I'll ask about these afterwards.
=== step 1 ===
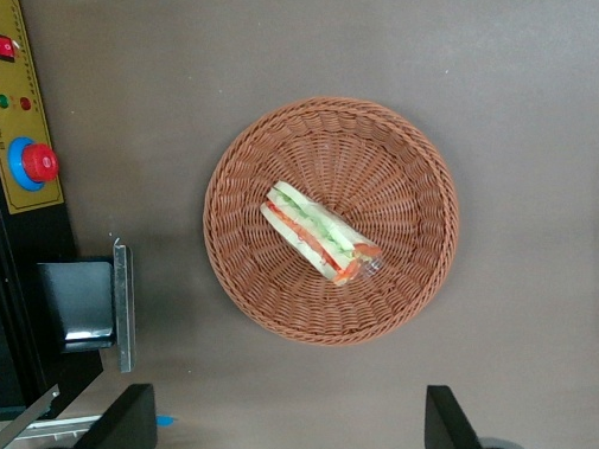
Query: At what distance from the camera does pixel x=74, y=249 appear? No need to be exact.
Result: 0.60 metres
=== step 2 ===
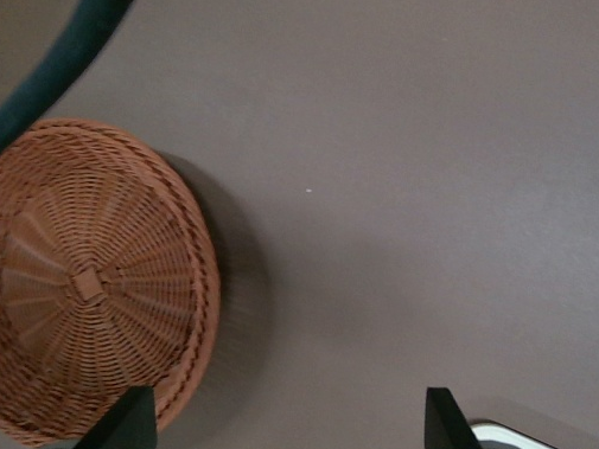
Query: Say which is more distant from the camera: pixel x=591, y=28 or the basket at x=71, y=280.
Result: the basket at x=71, y=280
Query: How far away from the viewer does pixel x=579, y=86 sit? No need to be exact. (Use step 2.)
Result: 0.34 metres
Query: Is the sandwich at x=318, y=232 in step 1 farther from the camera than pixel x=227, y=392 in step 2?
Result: yes
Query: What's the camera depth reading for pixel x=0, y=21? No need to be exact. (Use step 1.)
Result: 0.51 metres
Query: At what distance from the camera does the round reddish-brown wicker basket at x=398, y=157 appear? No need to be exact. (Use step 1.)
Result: 0.54 metres
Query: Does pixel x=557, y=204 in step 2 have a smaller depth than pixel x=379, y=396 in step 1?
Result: yes
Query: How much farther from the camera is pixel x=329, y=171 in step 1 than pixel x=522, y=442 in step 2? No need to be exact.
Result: 0.21 metres
